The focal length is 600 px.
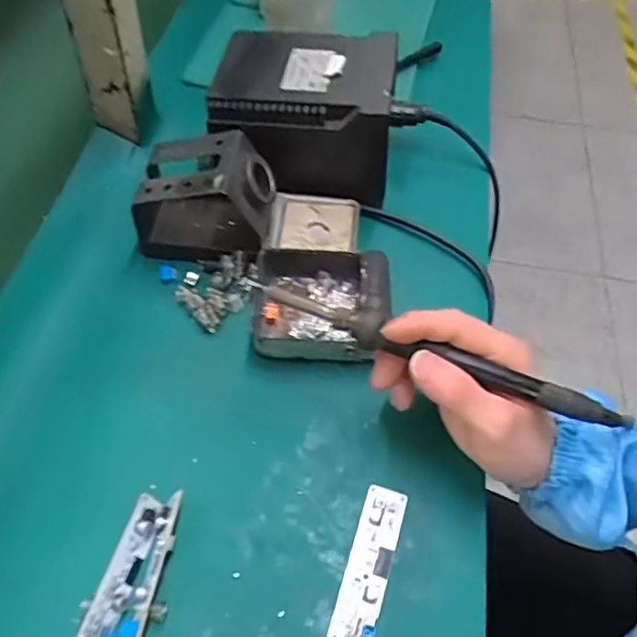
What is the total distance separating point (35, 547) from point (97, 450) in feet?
0.196

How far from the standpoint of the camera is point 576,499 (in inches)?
12.86

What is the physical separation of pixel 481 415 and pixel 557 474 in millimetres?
65

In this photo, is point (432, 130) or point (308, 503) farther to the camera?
point (432, 130)

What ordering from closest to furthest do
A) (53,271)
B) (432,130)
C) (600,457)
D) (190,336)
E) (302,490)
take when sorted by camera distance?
(600,457) < (302,490) < (190,336) < (53,271) < (432,130)

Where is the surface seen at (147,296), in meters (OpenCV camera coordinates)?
(-0.125, -0.016, 0.438)

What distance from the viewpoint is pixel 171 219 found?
1.582 ft

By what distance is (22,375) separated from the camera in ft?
1.267

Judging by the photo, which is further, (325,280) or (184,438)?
(325,280)

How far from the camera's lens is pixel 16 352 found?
399 mm

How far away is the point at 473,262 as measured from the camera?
0.461m

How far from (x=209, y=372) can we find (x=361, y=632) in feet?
0.609

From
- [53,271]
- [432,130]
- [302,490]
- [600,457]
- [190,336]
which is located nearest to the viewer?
[600,457]

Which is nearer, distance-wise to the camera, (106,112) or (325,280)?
(325,280)

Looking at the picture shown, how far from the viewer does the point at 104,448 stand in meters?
0.360

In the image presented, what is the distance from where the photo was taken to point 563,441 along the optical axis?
1.096ft

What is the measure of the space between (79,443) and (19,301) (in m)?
0.137

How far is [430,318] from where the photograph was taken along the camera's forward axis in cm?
31.8

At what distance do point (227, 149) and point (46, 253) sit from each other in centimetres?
16.9

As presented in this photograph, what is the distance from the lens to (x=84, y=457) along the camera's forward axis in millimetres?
355

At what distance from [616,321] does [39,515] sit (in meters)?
1.297

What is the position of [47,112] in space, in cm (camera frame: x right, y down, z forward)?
(-22.6, -17.2, 50.0)

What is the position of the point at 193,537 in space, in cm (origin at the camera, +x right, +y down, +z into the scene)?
(-7.1, 12.4, 34.1)
